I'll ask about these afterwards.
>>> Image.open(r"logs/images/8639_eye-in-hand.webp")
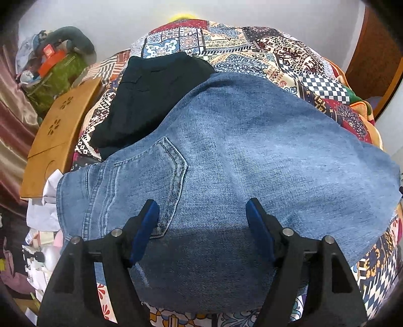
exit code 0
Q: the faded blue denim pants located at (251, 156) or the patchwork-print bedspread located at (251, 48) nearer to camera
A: the faded blue denim pants
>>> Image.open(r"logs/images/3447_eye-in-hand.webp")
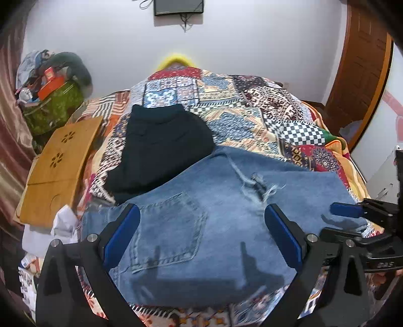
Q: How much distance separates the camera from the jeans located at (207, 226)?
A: about 0.184 metres
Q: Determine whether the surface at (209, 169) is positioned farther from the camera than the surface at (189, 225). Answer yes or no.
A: yes
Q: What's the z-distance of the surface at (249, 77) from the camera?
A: about 0.625 metres
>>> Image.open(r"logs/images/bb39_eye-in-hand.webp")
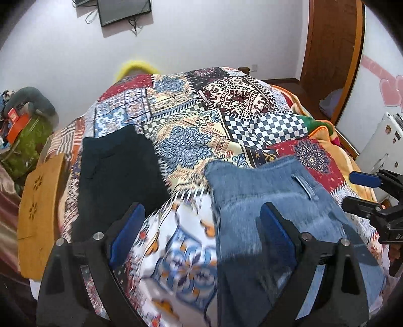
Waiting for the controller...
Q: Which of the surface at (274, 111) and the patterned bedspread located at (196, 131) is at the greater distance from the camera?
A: the surface at (274, 111)
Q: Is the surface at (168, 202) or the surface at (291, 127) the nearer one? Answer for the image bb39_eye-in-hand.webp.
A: the surface at (168, 202)
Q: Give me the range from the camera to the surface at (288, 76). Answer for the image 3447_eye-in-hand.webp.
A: about 1.419 metres
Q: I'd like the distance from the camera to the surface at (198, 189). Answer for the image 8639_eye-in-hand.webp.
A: about 0.119 metres
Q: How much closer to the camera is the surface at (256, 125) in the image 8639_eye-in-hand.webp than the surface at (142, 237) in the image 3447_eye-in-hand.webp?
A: 0.048 metres
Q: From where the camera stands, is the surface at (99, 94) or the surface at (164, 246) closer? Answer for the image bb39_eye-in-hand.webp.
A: the surface at (164, 246)
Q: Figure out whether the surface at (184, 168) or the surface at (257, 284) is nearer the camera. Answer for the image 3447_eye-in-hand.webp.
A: the surface at (257, 284)
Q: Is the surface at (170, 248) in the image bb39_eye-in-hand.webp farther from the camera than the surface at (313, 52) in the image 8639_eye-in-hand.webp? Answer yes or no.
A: no
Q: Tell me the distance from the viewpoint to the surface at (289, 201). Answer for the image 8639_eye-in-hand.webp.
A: about 0.104 metres
